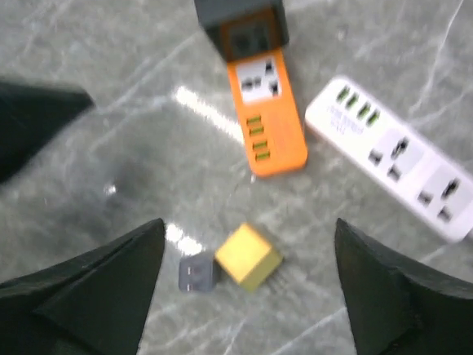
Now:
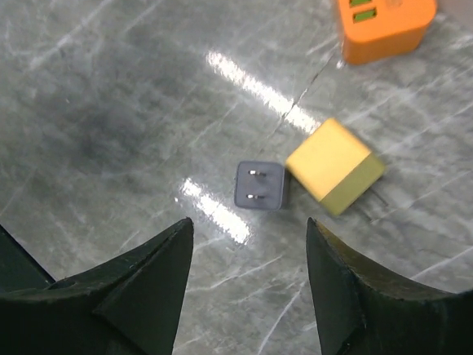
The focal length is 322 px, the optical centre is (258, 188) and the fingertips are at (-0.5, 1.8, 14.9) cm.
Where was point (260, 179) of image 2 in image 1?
[196, 272]
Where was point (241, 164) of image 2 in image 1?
[182, 262]
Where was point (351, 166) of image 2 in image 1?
[258, 258]
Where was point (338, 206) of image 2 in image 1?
[252, 284]
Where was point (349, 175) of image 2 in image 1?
[257, 264]
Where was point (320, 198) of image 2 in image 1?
[238, 282]
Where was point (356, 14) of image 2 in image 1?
[257, 155]
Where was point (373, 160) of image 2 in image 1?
[272, 253]
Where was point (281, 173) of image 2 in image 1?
[210, 266]
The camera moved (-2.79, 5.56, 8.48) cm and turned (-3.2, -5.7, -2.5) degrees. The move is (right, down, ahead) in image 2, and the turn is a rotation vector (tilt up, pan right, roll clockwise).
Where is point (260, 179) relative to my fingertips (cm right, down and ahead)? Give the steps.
In image 1: (196, 272)
Lens distortion: small
Corrected for the turn = (196, 272) rotated by (3.2, 5.7, 2.5) degrees = (226, 250)
Parallax in y = 250 - 179 = 71 px
Pixels from centre = 250 - 188 = 62 px
Depth = (focal length × move down - pixels from centre × move ahead) / parallax = (322 × 5.56 - 62 × 8.48) / 71 = (1790.32 - 525.76) / 71 = 1264.56 / 71 = 17.8 cm
Right of the camera = (x - centre x) × depth / focal length = (260 - 258) × 17.8 / 322 = 0.1 cm
Down from the camera = (y - centre y) × depth / focal length = (179 - 188) × 17.8 / 322 = -0.5 cm
From the fingertips = (right, down, depth) - fingertips = (0.1, -0.5, 17.8) - (-0.5, 1.8, 14.9) = (0.6, -2.3, 2.9) cm
Between the fingers? no
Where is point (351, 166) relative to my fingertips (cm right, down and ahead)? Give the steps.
In image 1: (258, 258)
Lens distortion: small
Corrected for the turn = (258, 258) rotated by (3.2, 5.7, 2.5) degrees = (287, 240)
Parallax in y = 240 - 166 = 74 px
Pixels from centre = 240 - 188 = 52 px
Depth = (focal length × move down - pixels from centre × move ahead) / parallax = (322 × 5.56 - 52 × 8.48) / 74 = (1790.32 - 440.96) / 74 = 1349.36 / 74 = 18.2 cm
Right of the camera = (x - centre x) × depth / focal length = (351 - 258) × 18.2 / 322 = 5.3 cm
Down from the camera = (y - centre y) × depth / focal length = (166 - 188) × 18.2 / 322 = -1.2 cm
From the fingertips = (right, down, depth) - fingertips = (5.3, -1.2, 18.2) - (-0.5, 1.8, 14.9) = (5.8, -3.0, 3.3) cm
Between the fingers? no
